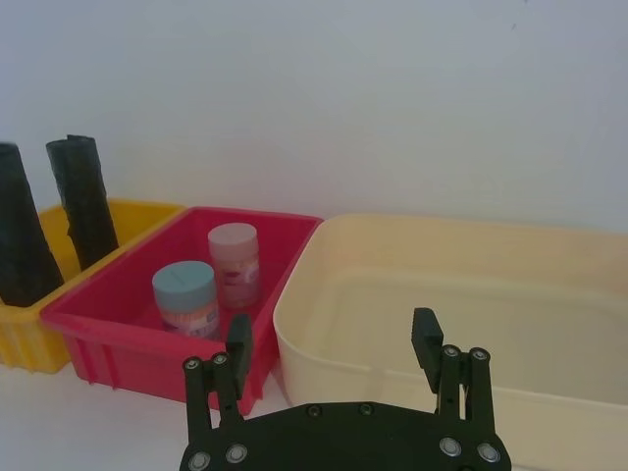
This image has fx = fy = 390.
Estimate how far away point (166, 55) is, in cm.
49.3
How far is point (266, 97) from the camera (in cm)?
48.7
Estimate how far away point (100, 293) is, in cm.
34.4
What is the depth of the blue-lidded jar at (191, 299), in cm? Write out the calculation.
Physical size ≈ 4.6 cm
Endpoints: (157, 304), (216, 297)
Size in the image = √((216 - 157)² + (304 - 297)²) = 59 px
Distance = focal length · physical size / size in the image = 390 · 4.6 / 59 = 30.4 cm
